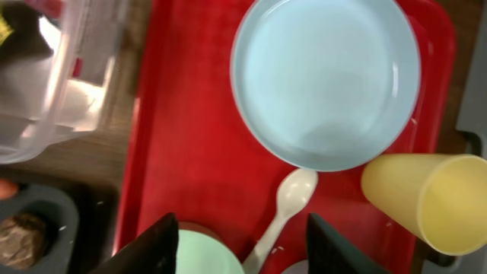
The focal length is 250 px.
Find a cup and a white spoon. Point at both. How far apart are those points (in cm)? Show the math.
Cup: at (444, 208), depth ≈ 22.1 cm
White spoon: at (298, 185), depth ≈ 24.0 cm
Difference across the image ≈ 12.9 cm
Depth difference = 24.0 - 22.1 = 1.9 cm
Distance = sqrt(difference across the image^2 + depth difference^2) = sqrt(12.9^2 + 1.9^2) = 13.0 cm
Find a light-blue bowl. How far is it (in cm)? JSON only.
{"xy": [325, 57], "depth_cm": 24.5}
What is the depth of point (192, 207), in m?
0.239
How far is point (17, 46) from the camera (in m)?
0.210
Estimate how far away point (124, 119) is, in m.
0.227
